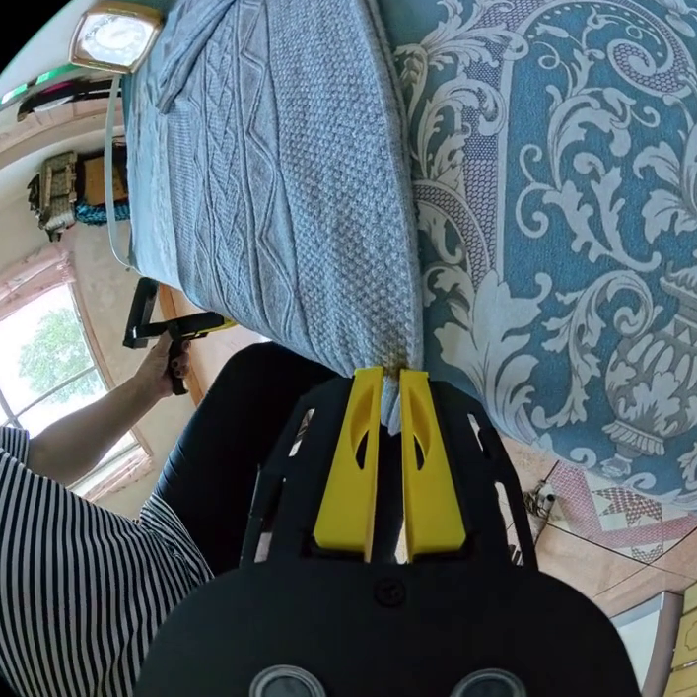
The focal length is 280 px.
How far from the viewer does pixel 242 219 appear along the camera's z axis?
32.6 cm

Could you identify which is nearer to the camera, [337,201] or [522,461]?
[337,201]

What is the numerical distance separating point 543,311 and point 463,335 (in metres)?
0.060

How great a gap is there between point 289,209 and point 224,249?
0.164 meters

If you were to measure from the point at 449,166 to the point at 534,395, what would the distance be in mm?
170

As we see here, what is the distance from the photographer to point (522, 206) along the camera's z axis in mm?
135

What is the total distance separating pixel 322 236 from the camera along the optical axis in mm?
237

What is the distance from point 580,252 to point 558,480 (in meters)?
1.045

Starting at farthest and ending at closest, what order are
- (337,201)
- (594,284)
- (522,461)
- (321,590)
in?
(522,461)
(337,201)
(594,284)
(321,590)

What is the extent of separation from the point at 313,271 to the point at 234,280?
172mm

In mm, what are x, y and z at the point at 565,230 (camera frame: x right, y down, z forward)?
(122, -74, 121)

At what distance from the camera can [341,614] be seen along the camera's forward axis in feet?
0.120

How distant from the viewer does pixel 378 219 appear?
194 millimetres

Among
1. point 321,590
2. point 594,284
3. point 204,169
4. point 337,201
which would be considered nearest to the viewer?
point 321,590

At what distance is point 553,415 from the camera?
153mm

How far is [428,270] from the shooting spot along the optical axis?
0.196m

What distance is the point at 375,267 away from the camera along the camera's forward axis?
20.8cm

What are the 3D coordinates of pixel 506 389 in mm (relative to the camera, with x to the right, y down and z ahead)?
(112, 28, 174)

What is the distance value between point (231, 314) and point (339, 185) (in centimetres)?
28.4

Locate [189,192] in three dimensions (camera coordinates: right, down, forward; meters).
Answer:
(-0.303, -0.292, 0.436)

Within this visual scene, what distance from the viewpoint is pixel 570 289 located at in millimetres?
129

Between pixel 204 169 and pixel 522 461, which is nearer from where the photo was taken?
pixel 204 169

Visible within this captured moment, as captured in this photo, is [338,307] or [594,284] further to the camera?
[338,307]
